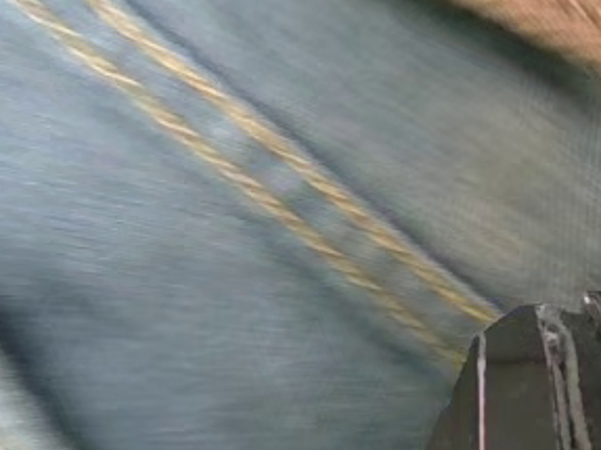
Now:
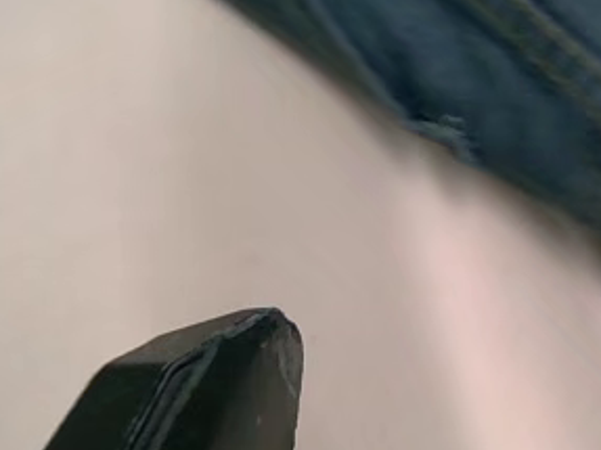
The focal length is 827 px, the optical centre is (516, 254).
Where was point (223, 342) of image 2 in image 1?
on the gripper
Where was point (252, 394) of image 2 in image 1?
on the gripper
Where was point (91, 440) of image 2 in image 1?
on the gripper
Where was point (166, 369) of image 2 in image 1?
on the gripper
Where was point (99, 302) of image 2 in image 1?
out of view
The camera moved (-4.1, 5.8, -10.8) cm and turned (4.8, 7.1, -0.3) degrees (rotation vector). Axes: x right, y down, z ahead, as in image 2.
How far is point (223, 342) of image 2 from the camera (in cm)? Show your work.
Match in image 1: it moves with the camera, so can't triangulate
Estimated depth ≈ 7.9 cm
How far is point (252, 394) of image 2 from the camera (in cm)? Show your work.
Match in image 1: it moves with the camera, so can't triangulate
Estimated depth ≈ 8.1 cm
